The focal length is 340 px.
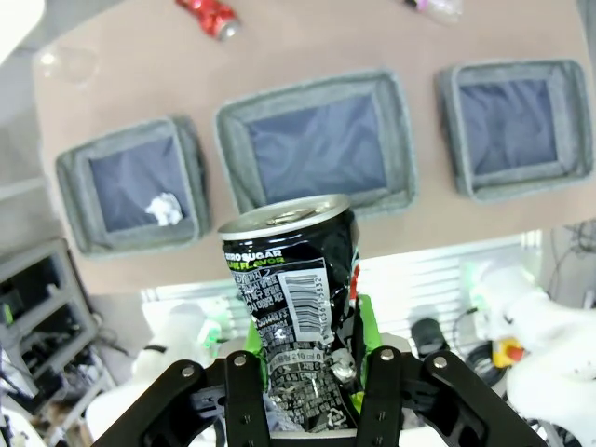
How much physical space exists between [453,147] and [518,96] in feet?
0.58

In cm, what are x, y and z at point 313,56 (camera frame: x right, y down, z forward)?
(2.8, -29.8, 51.8)

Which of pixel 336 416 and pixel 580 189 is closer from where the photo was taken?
pixel 336 416

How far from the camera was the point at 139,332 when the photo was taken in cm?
179.4

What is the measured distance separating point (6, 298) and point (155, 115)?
1.73 m

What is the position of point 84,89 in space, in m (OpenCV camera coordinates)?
(-0.439, -0.298, 0.564)

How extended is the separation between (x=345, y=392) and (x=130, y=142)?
614 millimetres

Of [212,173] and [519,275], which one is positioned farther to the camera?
[519,275]

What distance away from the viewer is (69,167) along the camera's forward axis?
0.57 metres

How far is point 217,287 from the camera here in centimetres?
82.0

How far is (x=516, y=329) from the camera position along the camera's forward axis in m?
0.58

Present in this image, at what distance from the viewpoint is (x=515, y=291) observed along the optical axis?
618mm

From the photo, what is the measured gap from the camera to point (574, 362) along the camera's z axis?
381 mm

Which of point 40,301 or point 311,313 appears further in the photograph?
point 40,301

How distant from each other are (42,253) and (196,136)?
144.7cm

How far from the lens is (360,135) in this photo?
54.6 centimetres

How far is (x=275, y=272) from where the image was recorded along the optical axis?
4.41 inches

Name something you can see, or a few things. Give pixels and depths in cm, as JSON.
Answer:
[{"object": "dark blue-black can", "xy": [289, 278], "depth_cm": 11.2}]
